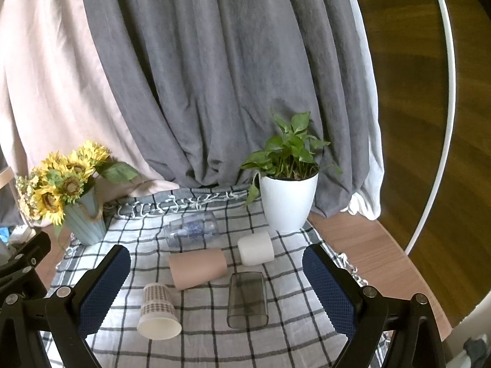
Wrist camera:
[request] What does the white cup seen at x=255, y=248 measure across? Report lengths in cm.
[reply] That'd be about 6.7 centimeters.
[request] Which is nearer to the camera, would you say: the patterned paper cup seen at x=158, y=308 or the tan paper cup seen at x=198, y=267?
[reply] The patterned paper cup is nearer the lens.
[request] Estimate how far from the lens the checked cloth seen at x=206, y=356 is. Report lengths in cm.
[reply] It's roughly 26.5 centimeters from the lens.
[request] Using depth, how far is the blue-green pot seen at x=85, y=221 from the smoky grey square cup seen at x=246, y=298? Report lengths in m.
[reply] Approximately 0.442 meters.
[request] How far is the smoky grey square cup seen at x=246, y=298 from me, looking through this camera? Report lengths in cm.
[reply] Its depth is about 36.0 centimeters.
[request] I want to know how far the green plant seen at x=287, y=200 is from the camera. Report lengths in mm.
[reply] Its depth is about 444 millimeters.
